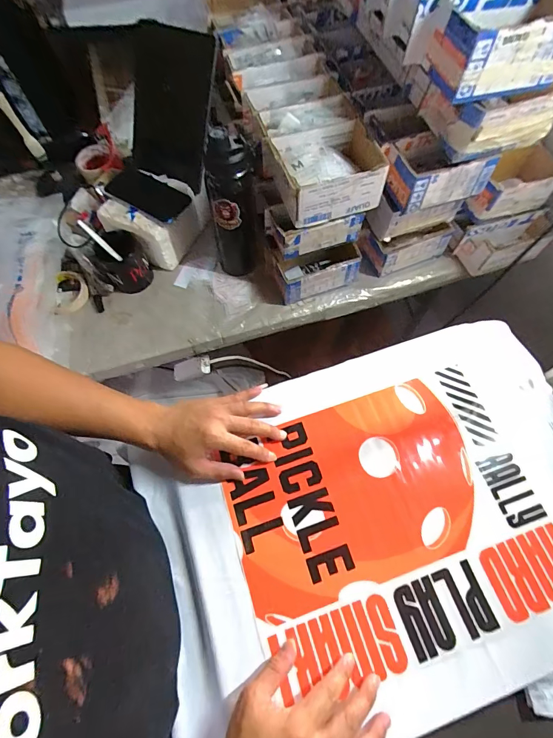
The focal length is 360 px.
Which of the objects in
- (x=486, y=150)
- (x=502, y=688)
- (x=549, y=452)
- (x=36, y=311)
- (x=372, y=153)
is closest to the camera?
(x=502, y=688)

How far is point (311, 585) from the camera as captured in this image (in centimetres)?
42.3

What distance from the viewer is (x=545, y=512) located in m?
0.45

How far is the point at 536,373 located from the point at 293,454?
15.26 inches

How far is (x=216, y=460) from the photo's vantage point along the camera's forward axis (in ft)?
1.52

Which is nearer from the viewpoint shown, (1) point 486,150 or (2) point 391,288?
(1) point 486,150

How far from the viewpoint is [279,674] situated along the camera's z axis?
14.65 inches

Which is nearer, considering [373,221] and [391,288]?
[373,221]

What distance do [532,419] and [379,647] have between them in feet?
1.16

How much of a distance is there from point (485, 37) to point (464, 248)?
38.1 cm

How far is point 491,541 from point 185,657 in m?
0.37

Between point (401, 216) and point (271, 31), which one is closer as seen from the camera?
point (401, 216)

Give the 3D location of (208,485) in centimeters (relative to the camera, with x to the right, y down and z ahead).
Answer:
(-8.7, 14.9, 47.0)

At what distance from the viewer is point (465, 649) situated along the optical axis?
1.288 feet

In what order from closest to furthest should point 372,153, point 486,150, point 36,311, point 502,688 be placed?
point 502,688 < point 486,150 < point 372,153 < point 36,311

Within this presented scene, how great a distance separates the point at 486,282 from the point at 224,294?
22.63 inches

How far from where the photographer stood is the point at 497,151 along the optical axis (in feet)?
1.80

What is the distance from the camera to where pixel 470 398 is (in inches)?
20.07

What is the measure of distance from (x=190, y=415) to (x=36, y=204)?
72.4cm

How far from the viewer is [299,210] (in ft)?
1.88

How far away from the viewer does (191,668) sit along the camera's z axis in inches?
15.63

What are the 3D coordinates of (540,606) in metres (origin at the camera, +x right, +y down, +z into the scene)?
(0.295, 0.265, 0.408)

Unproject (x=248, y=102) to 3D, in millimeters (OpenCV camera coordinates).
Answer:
(-50, -469, 629)
